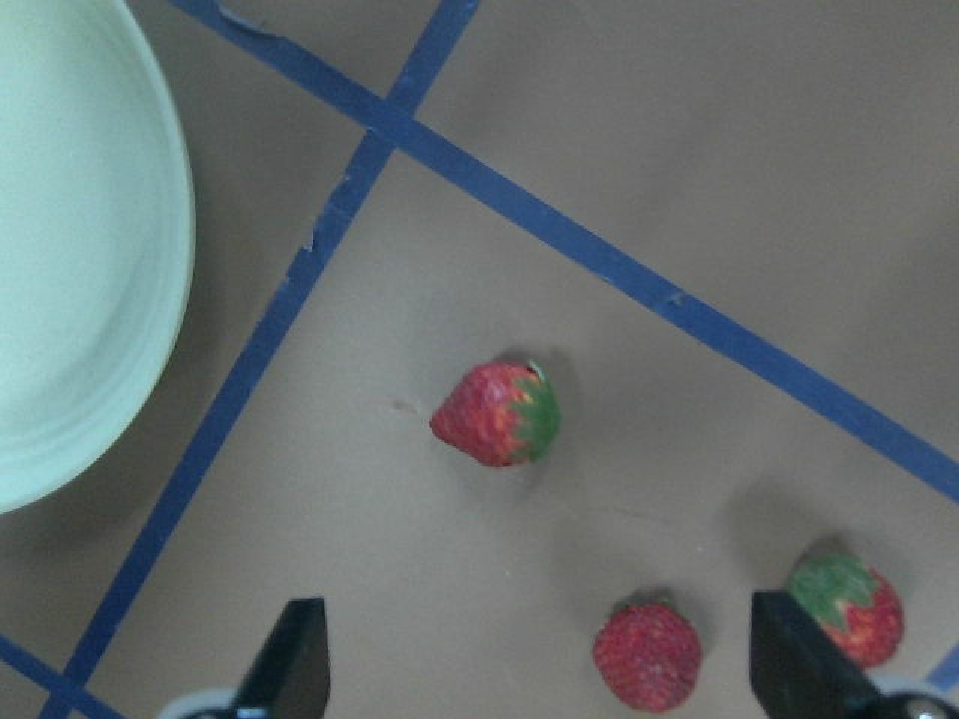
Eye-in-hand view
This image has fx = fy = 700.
Tell me how wide the strawberry seen at 498,418 is. Report lengths in inches.
=> approximately 1.2 inches
